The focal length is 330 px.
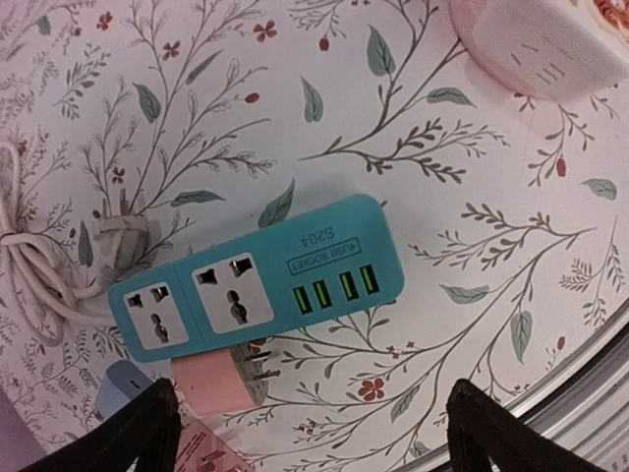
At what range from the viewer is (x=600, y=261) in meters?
0.149

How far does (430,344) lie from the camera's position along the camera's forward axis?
171 millimetres

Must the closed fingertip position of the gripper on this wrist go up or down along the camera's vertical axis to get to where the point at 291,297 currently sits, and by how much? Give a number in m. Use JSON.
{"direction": "up", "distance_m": 0.023}

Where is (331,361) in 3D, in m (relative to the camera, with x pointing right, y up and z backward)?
(0.011, -0.074, -0.180)

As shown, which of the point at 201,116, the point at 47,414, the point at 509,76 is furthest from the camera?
the point at 47,414

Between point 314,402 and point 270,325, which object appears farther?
point 314,402

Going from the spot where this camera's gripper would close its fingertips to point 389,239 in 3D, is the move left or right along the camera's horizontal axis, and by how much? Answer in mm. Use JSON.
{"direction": "right", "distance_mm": 33}

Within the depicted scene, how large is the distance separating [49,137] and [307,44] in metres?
0.207

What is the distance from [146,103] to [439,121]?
17.3 centimetres

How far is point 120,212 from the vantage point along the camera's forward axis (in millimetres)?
193

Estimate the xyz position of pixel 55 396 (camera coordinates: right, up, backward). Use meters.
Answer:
(-0.245, -0.159, -0.229)

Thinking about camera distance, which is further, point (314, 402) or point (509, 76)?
point (314, 402)

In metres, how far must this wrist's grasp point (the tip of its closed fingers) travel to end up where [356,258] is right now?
0.067

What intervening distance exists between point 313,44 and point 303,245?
11.0 cm

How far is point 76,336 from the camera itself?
0.698ft

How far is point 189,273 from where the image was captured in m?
0.155

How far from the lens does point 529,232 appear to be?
0.156 metres

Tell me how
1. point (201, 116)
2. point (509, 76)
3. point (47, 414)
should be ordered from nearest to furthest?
point (509, 76) < point (201, 116) < point (47, 414)

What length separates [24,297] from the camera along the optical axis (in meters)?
0.222

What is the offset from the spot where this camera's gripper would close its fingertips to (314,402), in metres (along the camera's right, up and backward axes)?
(0.001, -0.051, -0.092)

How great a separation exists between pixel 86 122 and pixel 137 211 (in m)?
0.082

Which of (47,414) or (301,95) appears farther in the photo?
(47,414)

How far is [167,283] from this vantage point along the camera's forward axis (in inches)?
6.21

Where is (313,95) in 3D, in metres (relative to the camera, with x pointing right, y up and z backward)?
(0.001, 0.071, -0.168)

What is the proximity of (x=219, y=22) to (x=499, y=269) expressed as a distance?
8.49 inches

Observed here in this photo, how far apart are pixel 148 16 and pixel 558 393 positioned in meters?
0.374

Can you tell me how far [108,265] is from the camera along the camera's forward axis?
0.166 m
